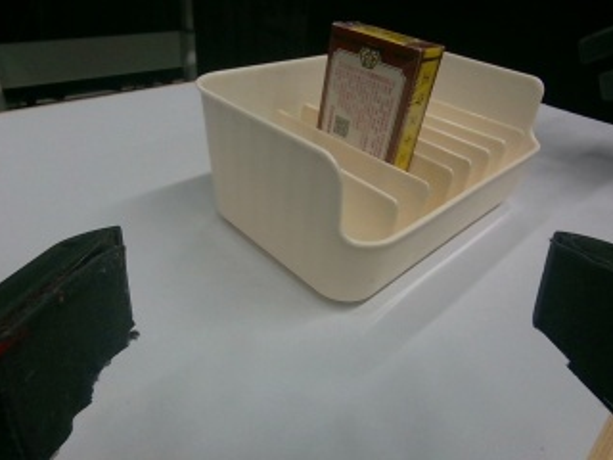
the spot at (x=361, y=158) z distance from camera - 25.3 centimetres
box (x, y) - (x=376, y=91)
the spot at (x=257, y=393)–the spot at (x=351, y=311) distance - 7.2 centimetres
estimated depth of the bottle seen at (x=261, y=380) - not in the image
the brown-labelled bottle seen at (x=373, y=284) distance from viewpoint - no brown-labelled bottle in view
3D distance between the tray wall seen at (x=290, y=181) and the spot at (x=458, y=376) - 12.6 centimetres
